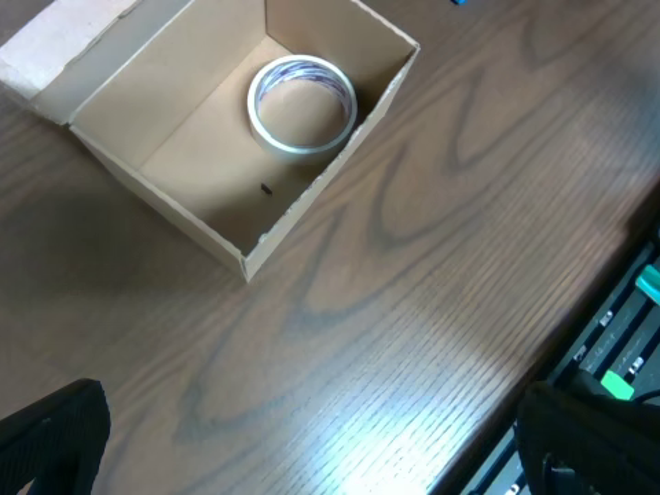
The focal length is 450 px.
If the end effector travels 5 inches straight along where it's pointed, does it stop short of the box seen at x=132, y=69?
Yep.
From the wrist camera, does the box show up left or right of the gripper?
It's left for the box.
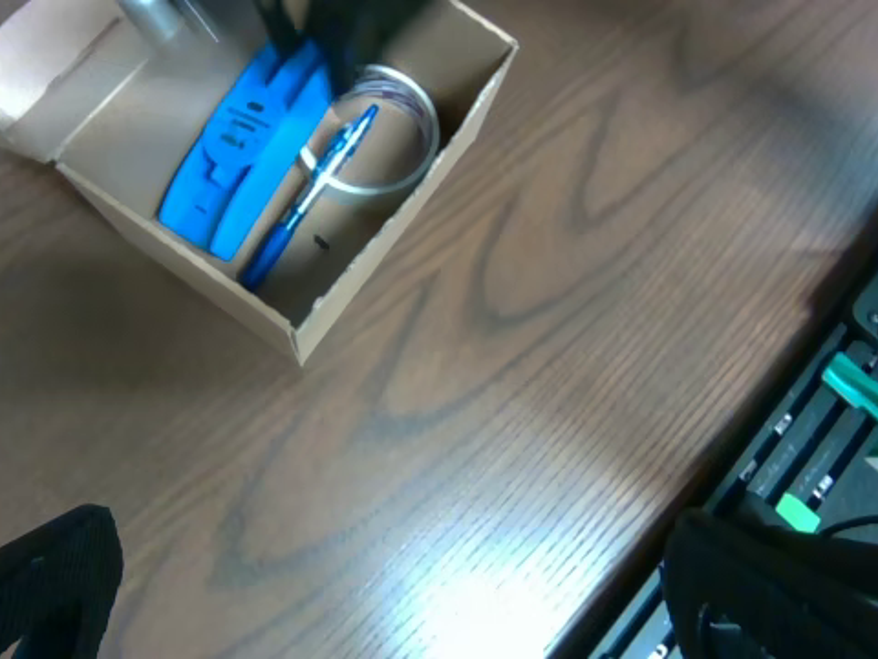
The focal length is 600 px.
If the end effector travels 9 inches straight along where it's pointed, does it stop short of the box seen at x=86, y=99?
Yep.
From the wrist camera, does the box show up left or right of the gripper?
It's left for the box.
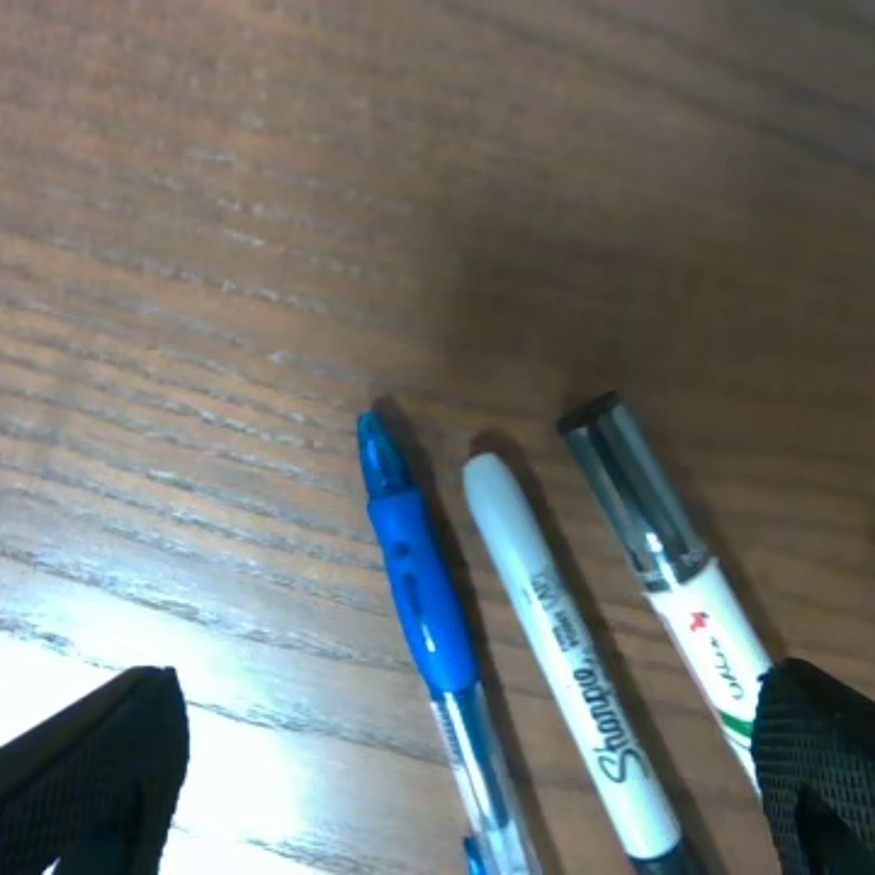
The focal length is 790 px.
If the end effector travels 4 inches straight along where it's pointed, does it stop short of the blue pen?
Nope.
